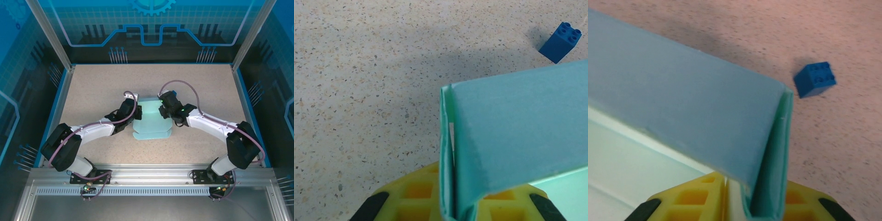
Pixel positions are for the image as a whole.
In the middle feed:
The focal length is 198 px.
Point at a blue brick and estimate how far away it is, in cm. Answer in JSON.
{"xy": [560, 41], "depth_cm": 25.8}
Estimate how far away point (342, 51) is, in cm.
22.8
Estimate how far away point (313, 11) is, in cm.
24.5
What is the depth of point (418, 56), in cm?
24.5
